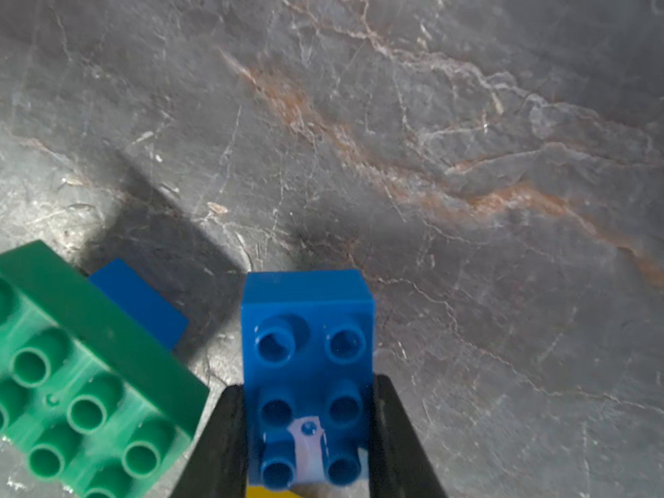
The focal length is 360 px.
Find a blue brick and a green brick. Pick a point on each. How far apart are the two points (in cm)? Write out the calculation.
Blue brick: at (308, 314), depth ~ 8.6 cm
Green brick: at (63, 378), depth ~ 8.6 cm
Gap in the image plane ~ 6.0 cm
Depth gap = 8.6 - 8.6 = 0.0 cm
Total distance = sqrt(gap in the image plane**2 + depth gap**2) = sqrt(6.0**2 + 0.0**2) = 6.0 cm
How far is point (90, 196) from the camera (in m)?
0.119
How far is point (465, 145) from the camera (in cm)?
11.7
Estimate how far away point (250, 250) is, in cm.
12.2
